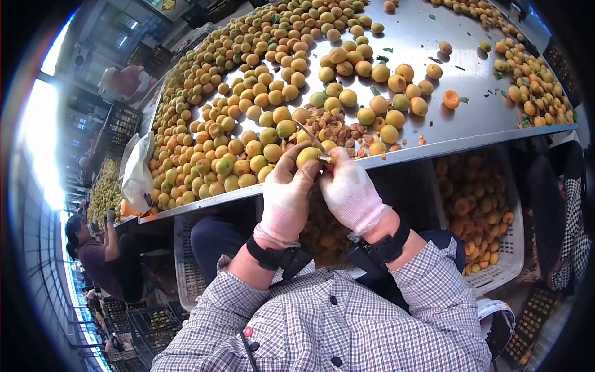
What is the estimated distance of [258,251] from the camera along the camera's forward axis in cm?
27.2

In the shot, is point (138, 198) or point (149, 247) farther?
point (149, 247)

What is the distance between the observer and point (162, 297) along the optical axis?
3.689 feet

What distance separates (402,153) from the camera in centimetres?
33.6

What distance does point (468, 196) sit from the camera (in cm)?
44.0

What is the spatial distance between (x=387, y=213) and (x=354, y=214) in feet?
0.15

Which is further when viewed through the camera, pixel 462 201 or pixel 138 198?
pixel 138 198

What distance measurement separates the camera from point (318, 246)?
678mm

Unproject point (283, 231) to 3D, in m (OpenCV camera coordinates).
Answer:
(-0.032, 0.055, 0.264)

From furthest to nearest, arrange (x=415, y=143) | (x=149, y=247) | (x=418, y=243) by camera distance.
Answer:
(x=149, y=247) → (x=415, y=143) → (x=418, y=243)

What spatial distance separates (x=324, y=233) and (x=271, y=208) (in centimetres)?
43.7

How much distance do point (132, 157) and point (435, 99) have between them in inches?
41.73

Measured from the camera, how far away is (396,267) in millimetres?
237

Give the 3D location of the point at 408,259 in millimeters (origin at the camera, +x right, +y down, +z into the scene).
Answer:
(143, 93, 226)

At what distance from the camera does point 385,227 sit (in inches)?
9.39

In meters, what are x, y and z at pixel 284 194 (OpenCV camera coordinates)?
(-0.029, 0.003, 0.258)

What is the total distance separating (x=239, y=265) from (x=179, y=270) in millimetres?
757

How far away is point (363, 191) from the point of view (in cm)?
25.1

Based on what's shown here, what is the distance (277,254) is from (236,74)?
771mm

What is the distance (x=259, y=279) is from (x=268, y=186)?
15.1cm

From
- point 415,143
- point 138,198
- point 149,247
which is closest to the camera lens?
point 415,143

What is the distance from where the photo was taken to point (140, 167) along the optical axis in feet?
1.73
